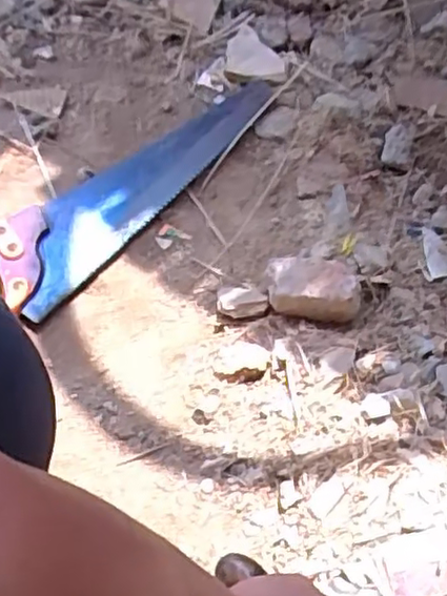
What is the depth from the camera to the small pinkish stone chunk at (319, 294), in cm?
78.2
